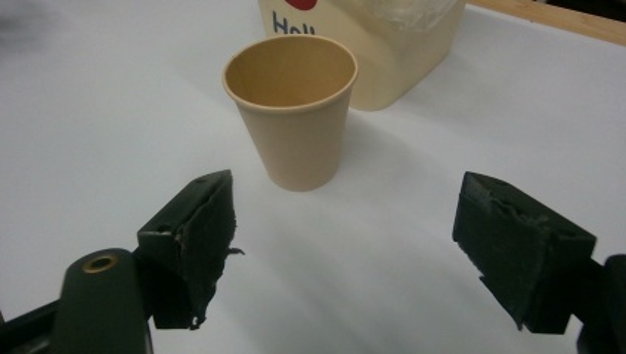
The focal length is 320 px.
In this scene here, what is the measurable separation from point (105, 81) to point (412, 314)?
1.146 feet

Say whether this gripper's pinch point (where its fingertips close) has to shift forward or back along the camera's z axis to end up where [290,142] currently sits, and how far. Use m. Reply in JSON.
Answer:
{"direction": "forward", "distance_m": 0.065}

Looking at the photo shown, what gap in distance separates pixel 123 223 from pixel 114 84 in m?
0.17

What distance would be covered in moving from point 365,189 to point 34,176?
256 millimetres

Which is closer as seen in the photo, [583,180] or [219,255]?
[219,255]

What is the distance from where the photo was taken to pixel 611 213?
0.20 metres

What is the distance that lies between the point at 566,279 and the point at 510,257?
1.1 centimetres

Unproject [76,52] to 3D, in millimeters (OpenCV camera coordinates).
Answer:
(-269, -142, 363)

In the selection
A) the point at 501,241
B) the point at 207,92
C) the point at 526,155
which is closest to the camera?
the point at 501,241

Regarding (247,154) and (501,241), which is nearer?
(501,241)

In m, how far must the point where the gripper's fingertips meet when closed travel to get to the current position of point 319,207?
0.10

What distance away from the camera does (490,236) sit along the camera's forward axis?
0.08 metres

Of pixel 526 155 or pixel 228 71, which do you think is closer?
pixel 228 71

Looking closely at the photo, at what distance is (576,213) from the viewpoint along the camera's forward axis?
0.20 metres

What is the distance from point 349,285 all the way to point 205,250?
12.3 cm

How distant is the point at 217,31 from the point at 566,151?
35.9 centimetres

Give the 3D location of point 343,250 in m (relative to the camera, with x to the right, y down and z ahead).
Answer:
(0.019, 0.045, 0.196)

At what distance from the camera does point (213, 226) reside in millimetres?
81

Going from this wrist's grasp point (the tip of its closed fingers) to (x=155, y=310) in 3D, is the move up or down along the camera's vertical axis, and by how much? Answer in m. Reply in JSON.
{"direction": "down", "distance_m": 0.023}

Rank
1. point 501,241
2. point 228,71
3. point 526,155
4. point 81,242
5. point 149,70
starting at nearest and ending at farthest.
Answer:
point 501,241 → point 228,71 → point 81,242 → point 526,155 → point 149,70

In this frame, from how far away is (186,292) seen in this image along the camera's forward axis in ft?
0.22

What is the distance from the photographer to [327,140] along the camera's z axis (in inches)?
7.30

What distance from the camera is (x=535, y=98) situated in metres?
0.27

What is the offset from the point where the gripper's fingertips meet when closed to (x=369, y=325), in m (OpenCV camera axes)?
(0.021, 0.072, 0.056)

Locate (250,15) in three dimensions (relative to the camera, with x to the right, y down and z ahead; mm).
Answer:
(-76, -198, 392)

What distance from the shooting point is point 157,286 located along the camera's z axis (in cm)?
6.8

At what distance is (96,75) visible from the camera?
13.02 inches
